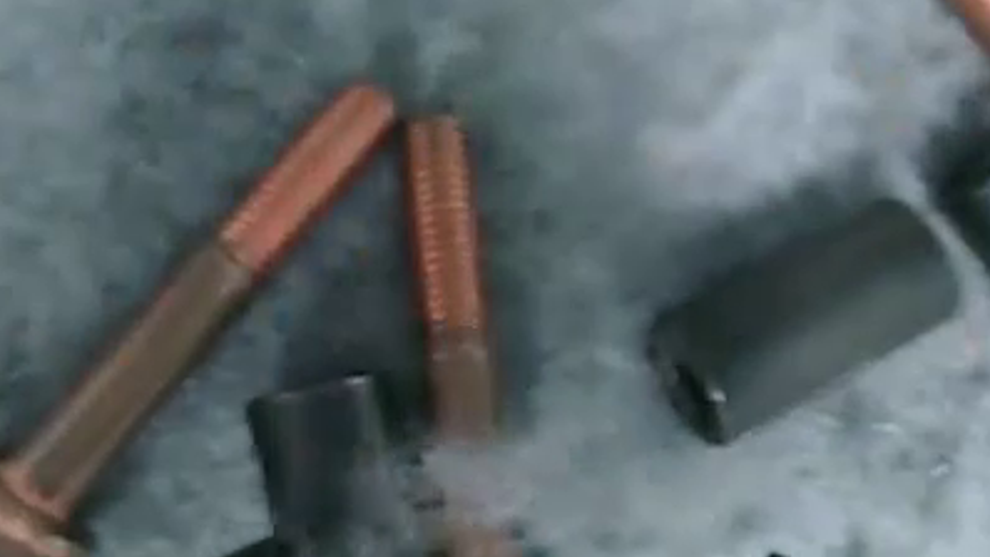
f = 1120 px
The physical length of the loose sleeve at 802,319 comes to roughly 0.039 metres.
A gripper closing on the loose sleeve at 802,319 needs an opening of about 0.018 metres.
Seen from the camera, the loose sleeve at 802,319 lies at a depth of 0.137 metres.
The camera's distance to the bolt comes out to 0.141 metres.
Measured from the camera, the short dark sleeve at 334,518 is 0.135 metres away.
